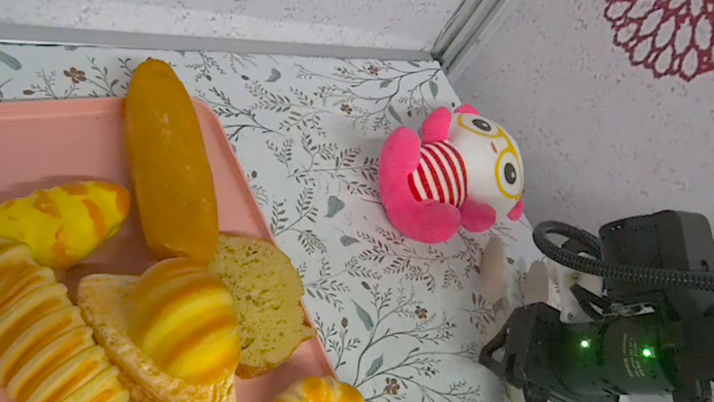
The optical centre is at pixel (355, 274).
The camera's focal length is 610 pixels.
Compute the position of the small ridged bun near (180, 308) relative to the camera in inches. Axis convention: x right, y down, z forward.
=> -3.2, 0.8, 15.4
